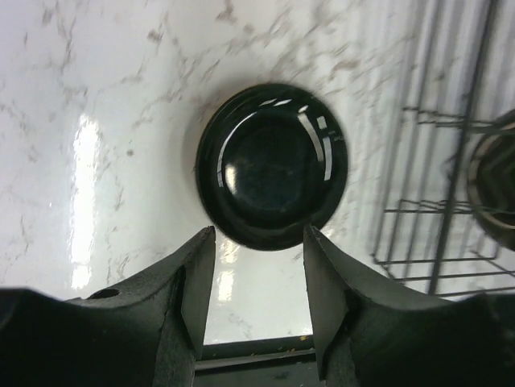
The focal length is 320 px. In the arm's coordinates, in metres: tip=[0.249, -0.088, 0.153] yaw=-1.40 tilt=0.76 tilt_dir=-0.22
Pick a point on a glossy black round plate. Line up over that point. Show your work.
Glossy black round plate: at (269, 165)
Going straight down, the gripper lands at: (210, 191)
Error right in the picture ≈ 0.059 m
Error up in the picture ≈ 0.018 m
Picture right, in the arm's axes = (cos(yaw), sin(yaw)) = (cos(-1.40), sin(-1.40)) = (0.170, -0.985)
Picture up, in the arm's axes = (-sin(yaw), cos(yaw)) = (0.985, 0.170)
Move = error right × picture right + error up × picture up = 0.059 × (0.170, -0.985) + 0.018 × (0.985, 0.170) = (0.028, -0.055) m
Goal = tip + move = (0.249, -0.088) + (0.028, -0.055) = (0.277, -0.143) m
Length of the move = √(0.028² + (-0.055)²) = 0.062 m
Lined up to begin with (within 0.02 m)? 0.062 ≥ 0.02, so no
